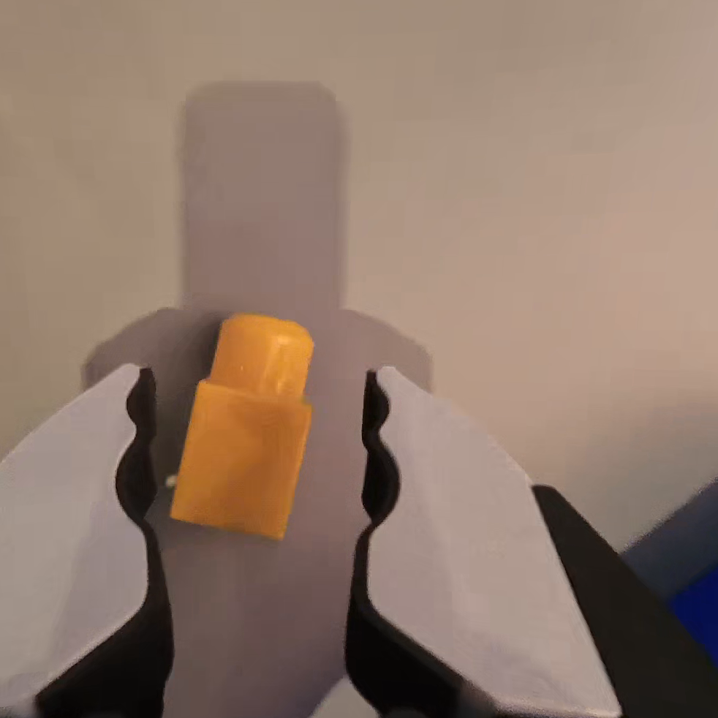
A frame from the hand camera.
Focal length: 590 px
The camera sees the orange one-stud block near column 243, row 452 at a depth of 15.0 cm.
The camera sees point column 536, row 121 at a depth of 19.5 cm.
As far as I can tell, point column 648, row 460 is 20.9 cm from the camera.
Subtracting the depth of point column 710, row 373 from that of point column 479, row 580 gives -13.3 cm.
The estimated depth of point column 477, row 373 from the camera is 19.6 cm.
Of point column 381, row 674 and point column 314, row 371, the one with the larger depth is point column 314, row 371.
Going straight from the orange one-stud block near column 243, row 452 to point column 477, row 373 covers 8.3 cm.
